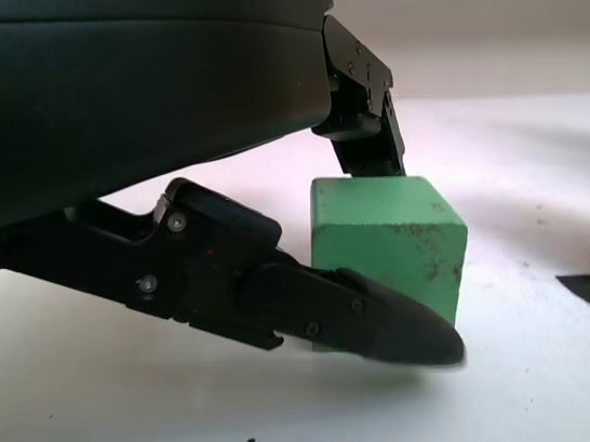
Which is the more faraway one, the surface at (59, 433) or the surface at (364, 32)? The surface at (364, 32).
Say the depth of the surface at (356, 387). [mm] 134 millimeters.
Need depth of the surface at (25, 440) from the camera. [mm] 121 millimeters.
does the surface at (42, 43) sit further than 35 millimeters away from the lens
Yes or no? Yes.
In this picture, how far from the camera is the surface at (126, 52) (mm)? 53 millimeters.
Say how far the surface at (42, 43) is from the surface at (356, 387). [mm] 123 millimeters.
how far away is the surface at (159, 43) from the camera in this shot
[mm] 55 millimeters.
